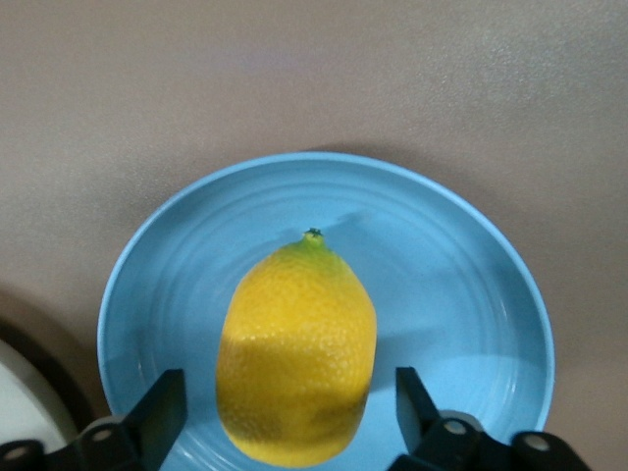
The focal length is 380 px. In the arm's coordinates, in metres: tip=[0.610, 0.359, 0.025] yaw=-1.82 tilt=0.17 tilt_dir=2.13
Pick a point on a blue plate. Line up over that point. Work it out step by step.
Blue plate: pixel (452, 289)
Where the gripper would land: (291, 375)
Error right in the image ≈ 0.069 m
Error up in the image ≈ 0.034 m
Image right, in the arm's axes = (cos(yaw), sin(yaw)) = (cos(-1.82), sin(-1.82)) = (-0.247, -0.969)
Image up, in the arm's axes = (-sin(yaw), cos(yaw)) = (0.969, -0.247)
Move = error right × image right + error up × image up = 0.069 × (-0.247, -0.969) + 0.034 × (0.969, -0.247) = (0.016, -0.075) m
Target = tip + move = (0.610, 0.359) + (0.016, -0.075) = (0.626, 0.284) m
Length of the move = √(0.016² + (-0.075)²) = 0.077 m
Lined up already (within 0.02 m)? 0.077 ≥ 0.02, so no
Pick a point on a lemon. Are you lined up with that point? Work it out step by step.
Lemon: pixel (297, 348)
Where the gripper would land: (291, 375)
Error right in the image ≈ 0.009 m
Error up in the image ≈ 0.032 m
Image right, in the arm's axes = (cos(yaw), sin(yaw)) = (cos(-1.82), sin(-1.82)) = (-0.247, -0.969)
Image up, in the arm's axes = (-sin(yaw), cos(yaw)) = (0.969, -0.247)
Move = error right × image right + error up × image up = 0.009 × (-0.247, -0.969) + 0.032 × (0.969, -0.247) = (0.029, -0.017) m
Target = tip + move = (0.610, 0.359) + (0.029, -0.017) = (0.639, 0.342) m
Length of the move = √(0.029² + (-0.017)²) = 0.034 m
Lined up (within 0.02 m)? 0.034 ≥ 0.02, so no
